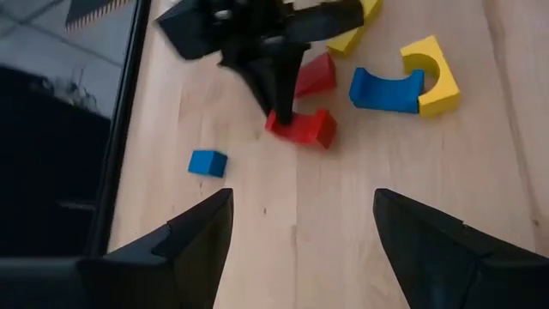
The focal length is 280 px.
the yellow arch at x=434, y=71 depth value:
24.5 cm.
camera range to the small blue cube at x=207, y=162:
32.7 cm.
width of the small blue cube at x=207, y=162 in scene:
3.0 cm.
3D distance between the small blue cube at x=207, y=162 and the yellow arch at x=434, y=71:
25.1 cm.
